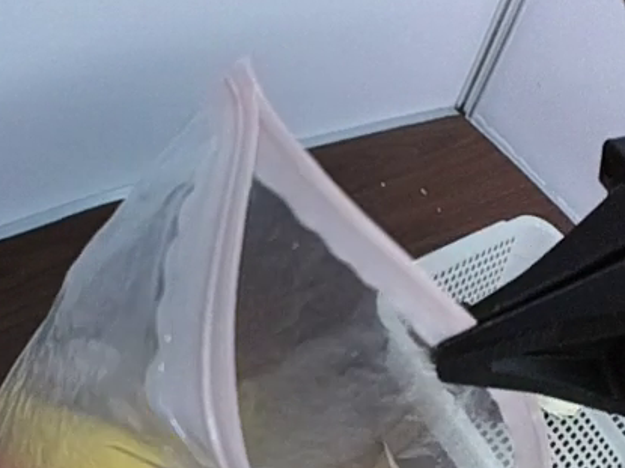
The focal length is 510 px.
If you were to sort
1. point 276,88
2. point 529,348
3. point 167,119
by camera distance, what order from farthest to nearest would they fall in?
point 276,88 > point 167,119 > point 529,348

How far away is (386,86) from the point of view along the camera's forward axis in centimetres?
73.9

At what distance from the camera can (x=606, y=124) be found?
0.678 metres

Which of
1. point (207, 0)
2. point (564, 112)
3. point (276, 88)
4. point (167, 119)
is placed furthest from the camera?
point (564, 112)

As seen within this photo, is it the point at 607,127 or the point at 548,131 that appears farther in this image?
the point at 548,131

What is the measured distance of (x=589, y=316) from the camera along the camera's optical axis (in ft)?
0.390

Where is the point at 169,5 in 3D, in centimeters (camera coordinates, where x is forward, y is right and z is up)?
(46.1, -14.0, 23.2)

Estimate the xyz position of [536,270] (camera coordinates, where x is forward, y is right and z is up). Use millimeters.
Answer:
(143, 68, -10)

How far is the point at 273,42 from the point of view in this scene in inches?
22.44

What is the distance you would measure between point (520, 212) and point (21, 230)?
0.662 meters

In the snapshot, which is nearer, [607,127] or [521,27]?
[607,127]

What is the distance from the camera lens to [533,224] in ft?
1.711

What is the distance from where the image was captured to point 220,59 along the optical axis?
21.49 inches

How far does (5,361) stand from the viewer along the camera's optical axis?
40.4 cm

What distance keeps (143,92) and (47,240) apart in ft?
0.639

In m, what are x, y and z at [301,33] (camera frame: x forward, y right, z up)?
(0.583, -0.010, 0.243)

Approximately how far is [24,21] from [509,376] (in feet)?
1.525

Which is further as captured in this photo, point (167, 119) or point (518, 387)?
point (167, 119)

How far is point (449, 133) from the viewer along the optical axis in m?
0.802

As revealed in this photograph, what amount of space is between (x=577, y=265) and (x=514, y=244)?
0.418 meters

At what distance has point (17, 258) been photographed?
1.584ft

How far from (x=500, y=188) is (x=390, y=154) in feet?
0.583

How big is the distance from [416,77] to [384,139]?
0.118 metres
